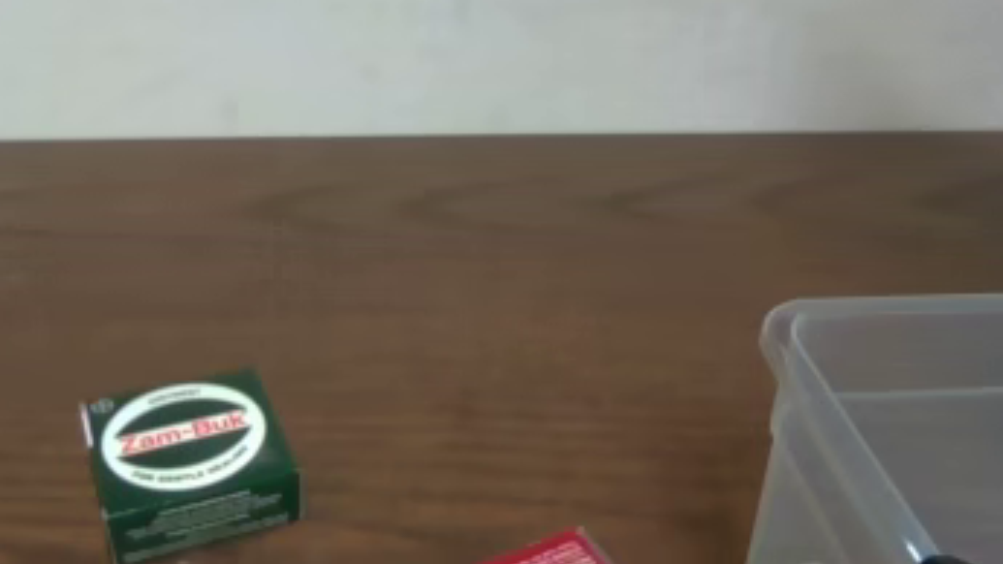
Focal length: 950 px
Does the green box at <196, 469> have a width larger than 8 cm?
nope
In three-dimensional space, how far apart are the container at <984, 417> and the green box at <196, 469>? Roughly is fine.
My estimate is 25 cm.
